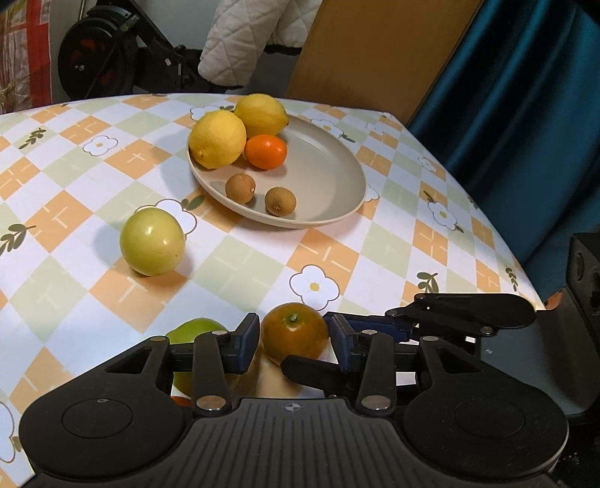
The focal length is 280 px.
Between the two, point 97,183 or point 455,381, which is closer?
point 455,381

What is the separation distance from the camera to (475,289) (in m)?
0.302

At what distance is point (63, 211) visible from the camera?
0.620 ft

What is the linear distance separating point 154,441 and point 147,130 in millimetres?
341

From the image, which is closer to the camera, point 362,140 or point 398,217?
point 398,217

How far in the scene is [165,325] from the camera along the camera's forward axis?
17.4 cm

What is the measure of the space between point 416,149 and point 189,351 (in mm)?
539

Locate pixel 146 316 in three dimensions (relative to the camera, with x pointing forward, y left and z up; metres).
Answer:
(0.172, 0.101, -0.043)

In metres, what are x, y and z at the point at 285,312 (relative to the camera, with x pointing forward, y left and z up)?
(0.162, 0.004, -0.034)

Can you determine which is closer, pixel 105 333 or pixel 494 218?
pixel 105 333

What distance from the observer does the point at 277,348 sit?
156 mm

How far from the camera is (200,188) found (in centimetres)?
25.5

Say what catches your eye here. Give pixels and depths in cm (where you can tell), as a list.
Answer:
- pale yellow-green round fruit (152, 246): 16.4 cm
- dark orange fruit (294, 332): 15.3 cm
- green fruit (195, 330)
- beige plate (338, 210)

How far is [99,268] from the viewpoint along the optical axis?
0.581 ft

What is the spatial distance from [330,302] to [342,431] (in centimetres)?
17.9

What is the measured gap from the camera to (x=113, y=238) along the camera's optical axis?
195 mm

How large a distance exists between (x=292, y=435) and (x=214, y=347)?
5.6cm

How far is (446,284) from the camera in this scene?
28.7 centimetres
